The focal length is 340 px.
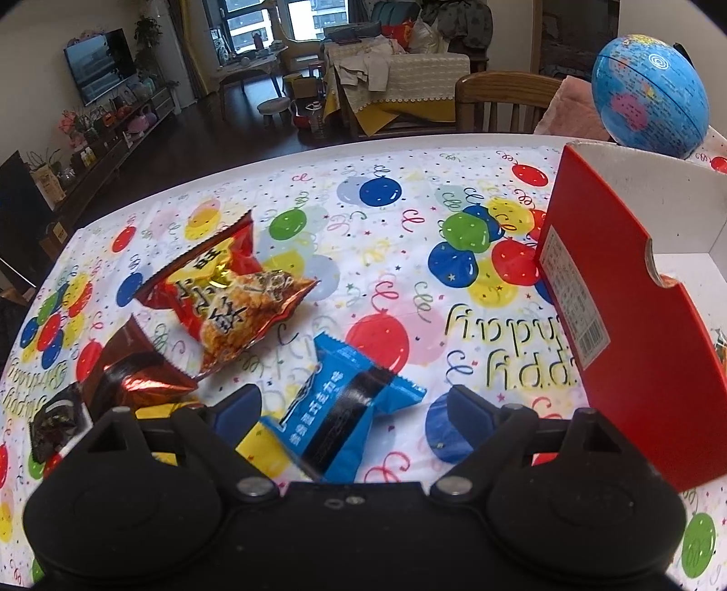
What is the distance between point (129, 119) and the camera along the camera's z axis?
7.841 feet

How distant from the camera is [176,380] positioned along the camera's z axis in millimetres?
187

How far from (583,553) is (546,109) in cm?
84.0

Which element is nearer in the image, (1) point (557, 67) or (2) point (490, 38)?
(2) point (490, 38)

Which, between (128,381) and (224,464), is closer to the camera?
(224,464)

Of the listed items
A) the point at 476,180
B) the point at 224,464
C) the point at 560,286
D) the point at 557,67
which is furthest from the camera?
the point at 557,67

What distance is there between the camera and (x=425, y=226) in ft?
0.948

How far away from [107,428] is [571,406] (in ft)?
0.759

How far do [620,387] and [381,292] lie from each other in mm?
176

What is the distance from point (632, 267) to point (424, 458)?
0.153m

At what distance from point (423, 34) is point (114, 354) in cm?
199.9

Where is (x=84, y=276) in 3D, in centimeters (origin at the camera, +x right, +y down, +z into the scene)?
(-34.4, -4.2, 32.4)

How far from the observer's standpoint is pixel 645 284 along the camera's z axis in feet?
0.392

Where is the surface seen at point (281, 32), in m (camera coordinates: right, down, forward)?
(-0.941, -3.433, 3.070)

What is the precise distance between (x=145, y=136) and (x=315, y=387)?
3.651m

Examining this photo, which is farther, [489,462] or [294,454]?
[294,454]

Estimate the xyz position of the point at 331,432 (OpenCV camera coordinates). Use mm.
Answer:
(-13, 59, 156)

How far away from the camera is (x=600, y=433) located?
0.227ft

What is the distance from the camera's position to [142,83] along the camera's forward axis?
2606 millimetres

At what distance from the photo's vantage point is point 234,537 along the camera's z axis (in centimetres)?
4.3

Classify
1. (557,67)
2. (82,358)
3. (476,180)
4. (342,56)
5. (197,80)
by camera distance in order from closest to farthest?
(82,358) < (476,180) < (342,56) < (557,67) < (197,80)

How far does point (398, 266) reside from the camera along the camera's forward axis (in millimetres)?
264

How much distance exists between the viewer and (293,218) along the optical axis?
317mm
